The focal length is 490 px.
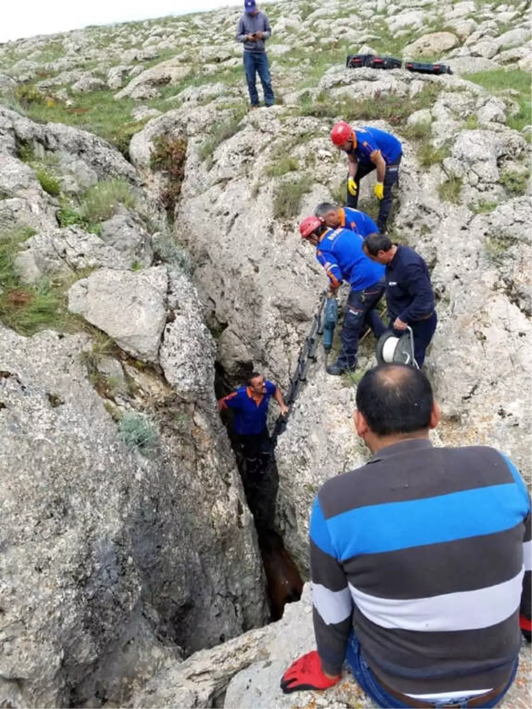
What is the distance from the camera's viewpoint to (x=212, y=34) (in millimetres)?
34562

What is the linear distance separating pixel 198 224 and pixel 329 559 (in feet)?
34.1

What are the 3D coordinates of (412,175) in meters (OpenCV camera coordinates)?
(3.09, -3.77, 10.28)

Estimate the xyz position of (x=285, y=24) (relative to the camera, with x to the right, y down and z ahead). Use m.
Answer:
(1.32, -22.14, 32.75)

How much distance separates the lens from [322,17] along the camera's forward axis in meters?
33.9

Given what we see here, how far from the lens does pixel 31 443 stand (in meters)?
5.44

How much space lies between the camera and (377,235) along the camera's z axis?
21.3 feet

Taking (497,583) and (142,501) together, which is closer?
(497,583)

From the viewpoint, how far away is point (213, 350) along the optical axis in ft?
28.4

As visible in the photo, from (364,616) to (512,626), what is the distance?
0.79 m

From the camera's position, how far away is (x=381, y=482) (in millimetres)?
2537

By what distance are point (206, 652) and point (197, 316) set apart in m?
4.92

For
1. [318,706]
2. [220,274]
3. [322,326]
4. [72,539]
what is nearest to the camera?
[318,706]

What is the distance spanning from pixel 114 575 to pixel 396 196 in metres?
8.67

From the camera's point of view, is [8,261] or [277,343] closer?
[8,261]

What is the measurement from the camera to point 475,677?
260 cm

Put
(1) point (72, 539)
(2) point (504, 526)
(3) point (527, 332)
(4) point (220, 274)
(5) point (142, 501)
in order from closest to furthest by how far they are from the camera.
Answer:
(2) point (504, 526) → (1) point (72, 539) → (5) point (142, 501) → (3) point (527, 332) → (4) point (220, 274)

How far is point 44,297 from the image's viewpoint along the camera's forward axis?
24.2 ft

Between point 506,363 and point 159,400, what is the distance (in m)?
5.15

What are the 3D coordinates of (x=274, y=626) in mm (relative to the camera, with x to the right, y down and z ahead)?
(90, 3007, 5395)

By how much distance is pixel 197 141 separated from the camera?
555 inches

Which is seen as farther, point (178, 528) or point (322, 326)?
point (322, 326)

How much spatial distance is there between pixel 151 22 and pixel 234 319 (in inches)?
1663
